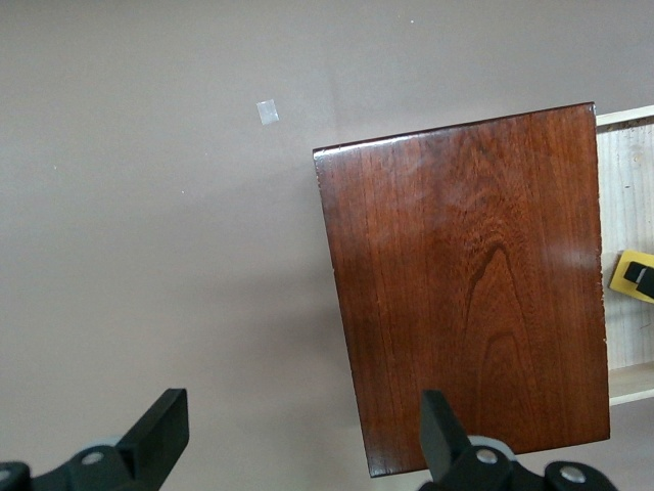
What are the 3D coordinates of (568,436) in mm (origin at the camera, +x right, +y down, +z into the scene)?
(249, 195, 410)

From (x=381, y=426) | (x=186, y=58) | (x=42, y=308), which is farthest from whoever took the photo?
(x=42, y=308)

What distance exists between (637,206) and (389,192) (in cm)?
32.3

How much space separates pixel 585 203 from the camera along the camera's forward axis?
366 millimetres

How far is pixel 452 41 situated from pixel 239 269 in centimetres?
43.7

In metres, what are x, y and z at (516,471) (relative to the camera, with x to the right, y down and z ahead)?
(0.048, 0.057, 0.102)

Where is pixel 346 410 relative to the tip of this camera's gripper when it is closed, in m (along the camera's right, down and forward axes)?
(0.037, 0.194, 0.466)

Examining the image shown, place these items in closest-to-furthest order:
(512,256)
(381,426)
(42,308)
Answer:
(512,256)
(381,426)
(42,308)

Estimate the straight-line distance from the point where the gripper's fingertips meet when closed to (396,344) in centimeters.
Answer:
23.9

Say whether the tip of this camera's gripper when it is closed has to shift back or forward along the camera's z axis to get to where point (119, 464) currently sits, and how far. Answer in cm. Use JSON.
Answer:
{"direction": "back", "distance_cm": 5.5}

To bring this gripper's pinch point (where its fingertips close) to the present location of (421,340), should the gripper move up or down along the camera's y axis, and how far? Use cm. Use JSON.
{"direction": "down", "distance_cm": 2.6}

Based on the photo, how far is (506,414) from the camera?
1.326ft

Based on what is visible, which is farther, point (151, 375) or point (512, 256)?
point (151, 375)

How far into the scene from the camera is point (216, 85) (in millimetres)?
540

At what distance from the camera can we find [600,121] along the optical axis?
0.397 meters

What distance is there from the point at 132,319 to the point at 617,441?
0.805m

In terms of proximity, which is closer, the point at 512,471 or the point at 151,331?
the point at 512,471

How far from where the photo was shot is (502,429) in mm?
407

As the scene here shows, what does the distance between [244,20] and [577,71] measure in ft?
1.514

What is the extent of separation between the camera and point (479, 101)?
54.9 centimetres

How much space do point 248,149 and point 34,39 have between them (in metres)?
0.317

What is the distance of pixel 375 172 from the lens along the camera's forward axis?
0.359 metres

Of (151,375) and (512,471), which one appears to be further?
(151,375)

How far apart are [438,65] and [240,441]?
0.642 metres

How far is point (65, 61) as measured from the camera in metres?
0.533

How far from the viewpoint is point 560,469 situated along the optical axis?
9.7 cm

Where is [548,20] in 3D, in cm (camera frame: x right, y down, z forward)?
(29.5, -31.0, 53.2)
